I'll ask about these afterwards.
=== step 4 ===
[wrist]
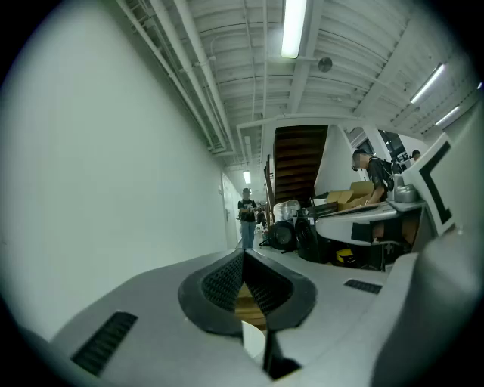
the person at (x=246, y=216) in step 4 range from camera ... 2.48 meters.
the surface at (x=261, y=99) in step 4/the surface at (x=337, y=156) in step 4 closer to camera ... The surface at (x=261, y=99) in step 4.
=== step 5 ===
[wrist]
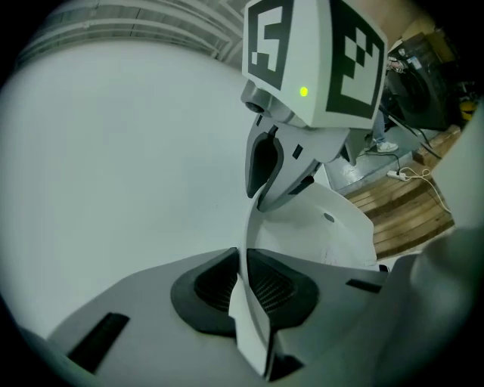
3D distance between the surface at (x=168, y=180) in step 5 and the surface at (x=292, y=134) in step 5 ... 0.18 meters.
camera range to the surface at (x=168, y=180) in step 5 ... 0.16 meters.
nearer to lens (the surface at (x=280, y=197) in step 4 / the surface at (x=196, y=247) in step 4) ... The surface at (x=196, y=247) in step 4.
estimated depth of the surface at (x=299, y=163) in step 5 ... 0.08 meters.
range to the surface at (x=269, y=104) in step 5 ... 0.08 meters.
